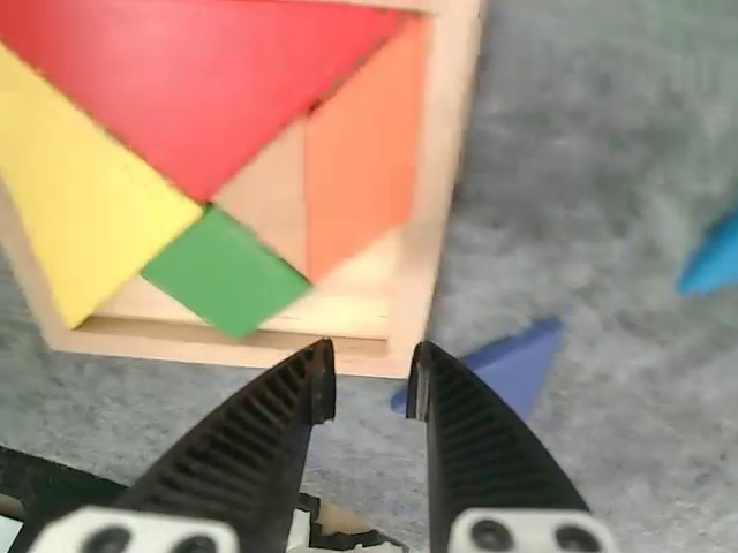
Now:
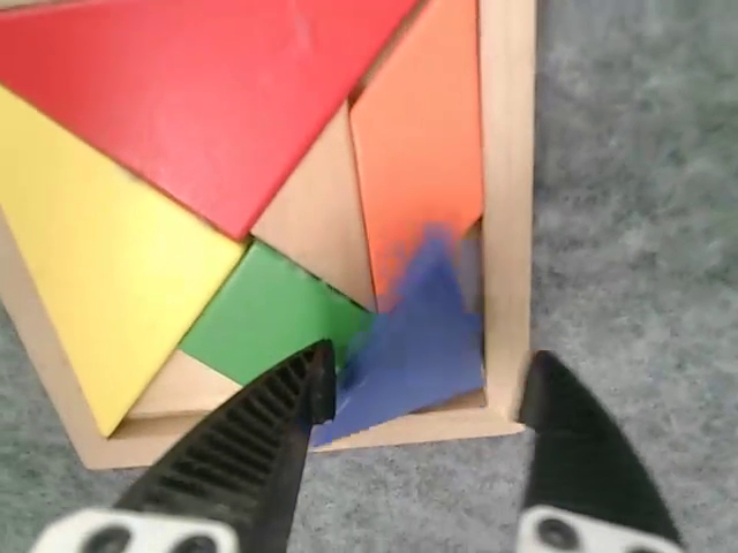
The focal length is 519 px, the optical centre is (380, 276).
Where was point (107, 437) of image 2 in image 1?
[72, 329]
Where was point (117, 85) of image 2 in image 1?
[103, 60]
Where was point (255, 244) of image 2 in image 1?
[213, 209]
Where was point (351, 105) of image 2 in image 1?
[308, 118]
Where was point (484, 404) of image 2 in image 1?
[385, 355]
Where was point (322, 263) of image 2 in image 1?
[268, 235]
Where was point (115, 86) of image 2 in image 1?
[102, 61]
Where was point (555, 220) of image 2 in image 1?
[464, 228]
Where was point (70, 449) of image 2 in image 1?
[37, 329]
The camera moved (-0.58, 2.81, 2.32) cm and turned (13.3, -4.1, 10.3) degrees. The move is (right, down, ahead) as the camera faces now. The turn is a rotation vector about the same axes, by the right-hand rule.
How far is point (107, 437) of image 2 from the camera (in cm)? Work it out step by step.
In image 1: (72, 329)
Lens distortion: small
With the camera's turn undone = (72, 329) rotated by (-13.3, 4.1, -10.3) degrees = (128, 505)
Shift in y = 505 - 437 = 68 px
Pixels from centre = 505 - 276 = 229 px
Depth = (focal length * move down - pixels from centre * move ahead) / shift = (519 * 2.81 - 229 * 2.32) / 68 = (1458.39 - 531.28) / 68 = 927.11 / 68 = 13.6 cm
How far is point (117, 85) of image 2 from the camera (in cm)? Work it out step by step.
In image 1: (103, 60)
Lens distortion: small
With the camera's turn undone = (103, 60) rotated by (-13.3, 4.1, -10.3) degrees = (142, 239)
Shift in y = 239 - 85 = 154 px
Pixels from centre = 239 - 276 = -37 px
Depth = (focal length * move down - pixels from centre * move ahead) / shift = (519 * 2.81 - (-37) * 2.32) / 154 = (1458.39 - (-85.84)) / 154 = 1544.23 / 154 = 10.0 cm
